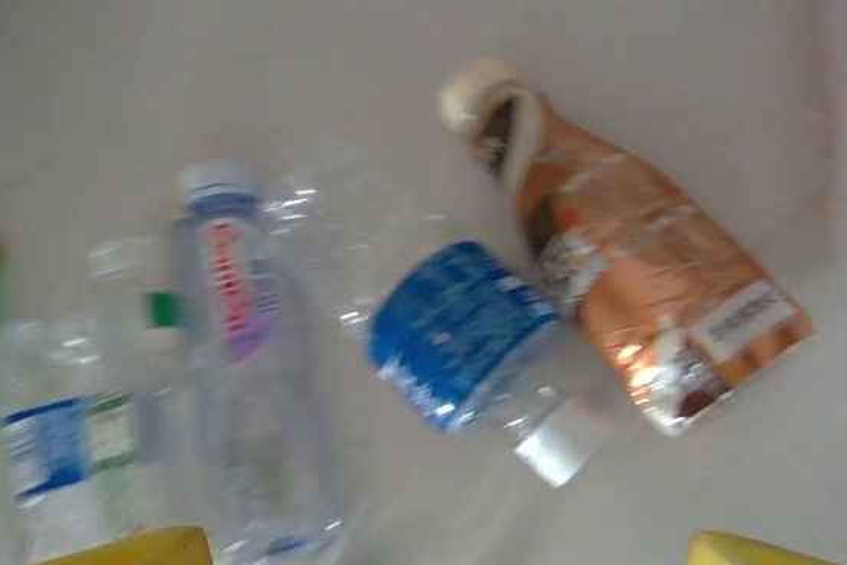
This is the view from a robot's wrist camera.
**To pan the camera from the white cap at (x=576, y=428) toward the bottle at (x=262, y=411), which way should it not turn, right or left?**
Right.

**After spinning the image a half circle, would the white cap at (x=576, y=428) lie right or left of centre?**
Left.

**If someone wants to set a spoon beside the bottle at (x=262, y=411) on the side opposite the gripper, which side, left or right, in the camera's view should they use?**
Left.

